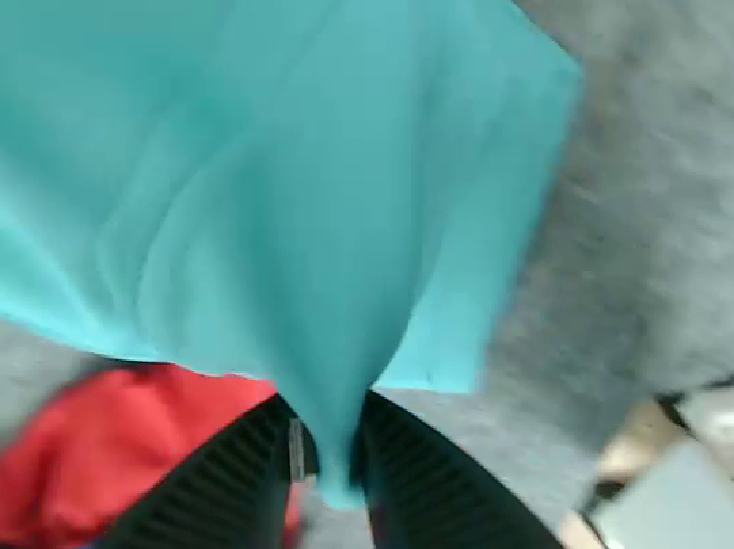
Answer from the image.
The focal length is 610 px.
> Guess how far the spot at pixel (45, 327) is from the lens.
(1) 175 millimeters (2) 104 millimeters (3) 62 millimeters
(1) 175 millimeters
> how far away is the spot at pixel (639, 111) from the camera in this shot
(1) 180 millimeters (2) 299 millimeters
(1) 180 millimeters
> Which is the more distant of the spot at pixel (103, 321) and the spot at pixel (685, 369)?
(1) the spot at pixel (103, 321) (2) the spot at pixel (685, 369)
(2) the spot at pixel (685, 369)
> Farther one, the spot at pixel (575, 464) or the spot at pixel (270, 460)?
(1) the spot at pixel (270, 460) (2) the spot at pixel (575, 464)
(2) the spot at pixel (575, 464)
